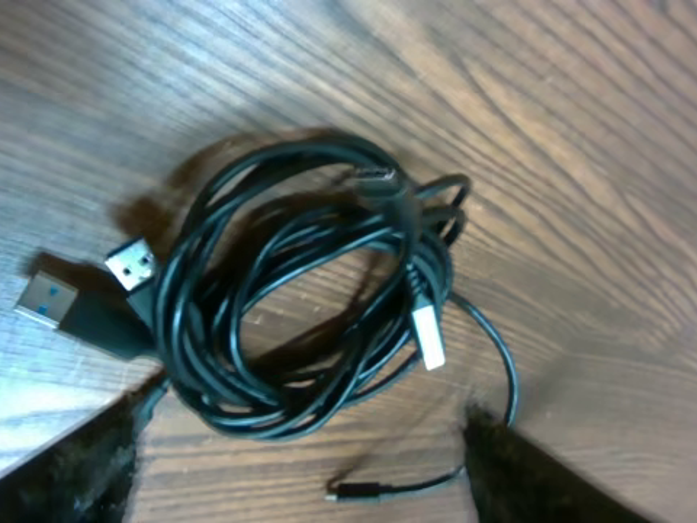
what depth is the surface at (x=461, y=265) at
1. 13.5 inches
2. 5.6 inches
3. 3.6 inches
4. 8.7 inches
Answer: 4. 8.7 inches
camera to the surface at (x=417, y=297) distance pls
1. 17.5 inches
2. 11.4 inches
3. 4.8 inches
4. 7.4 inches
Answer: 4. 7.4 inches
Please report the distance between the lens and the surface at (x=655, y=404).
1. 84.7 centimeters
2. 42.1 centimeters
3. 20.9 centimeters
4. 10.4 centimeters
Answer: 2. 42.1 centimeters
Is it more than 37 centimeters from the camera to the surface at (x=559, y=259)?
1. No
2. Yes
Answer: 1. No
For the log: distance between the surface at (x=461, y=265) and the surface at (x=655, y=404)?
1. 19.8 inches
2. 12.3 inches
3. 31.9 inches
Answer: 2. 12.3 inches
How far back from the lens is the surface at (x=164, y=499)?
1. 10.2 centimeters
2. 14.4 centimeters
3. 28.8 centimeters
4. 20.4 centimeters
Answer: 4. 20.4 centimeters
